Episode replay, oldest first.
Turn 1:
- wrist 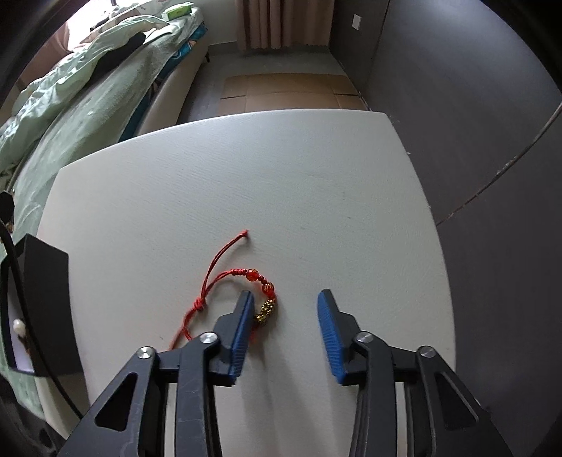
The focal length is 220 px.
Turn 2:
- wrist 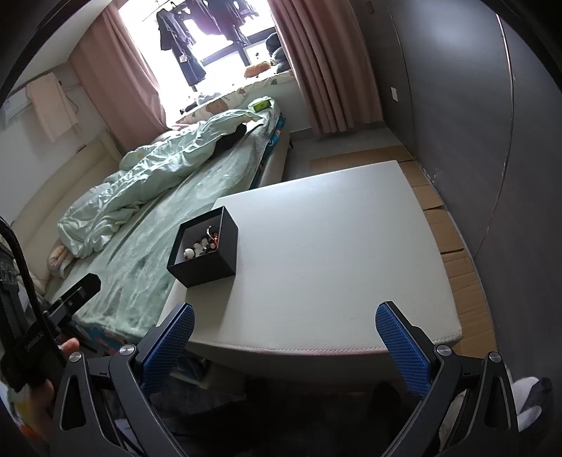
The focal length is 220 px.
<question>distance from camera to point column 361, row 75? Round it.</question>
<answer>114 centimeters.</answer>
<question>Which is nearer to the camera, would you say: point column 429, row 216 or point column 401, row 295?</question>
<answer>Point column 401, row 295.</answer>
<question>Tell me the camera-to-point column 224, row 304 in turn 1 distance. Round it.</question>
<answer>12 centimeters.</answer>
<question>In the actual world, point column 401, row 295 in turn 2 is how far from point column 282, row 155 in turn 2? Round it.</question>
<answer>123 centimeters.</answer>
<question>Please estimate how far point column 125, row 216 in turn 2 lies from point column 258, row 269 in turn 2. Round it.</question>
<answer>84 centimeters.</answer>
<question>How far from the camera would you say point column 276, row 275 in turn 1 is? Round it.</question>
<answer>13 centimeters.</answer>
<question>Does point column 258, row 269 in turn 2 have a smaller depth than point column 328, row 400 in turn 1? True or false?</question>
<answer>False.</answer>
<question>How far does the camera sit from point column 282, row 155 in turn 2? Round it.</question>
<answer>128 centimeters.</answer>
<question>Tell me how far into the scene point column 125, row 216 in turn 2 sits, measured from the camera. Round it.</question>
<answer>78 centimeters.</answer>
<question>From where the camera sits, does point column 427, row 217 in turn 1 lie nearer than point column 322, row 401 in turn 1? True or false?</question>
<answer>False.</answer>
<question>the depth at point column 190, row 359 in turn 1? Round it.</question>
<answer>6 centimeters.</answer>
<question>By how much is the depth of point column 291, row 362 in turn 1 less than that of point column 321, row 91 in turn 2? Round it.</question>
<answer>115 centimeters.</answer>
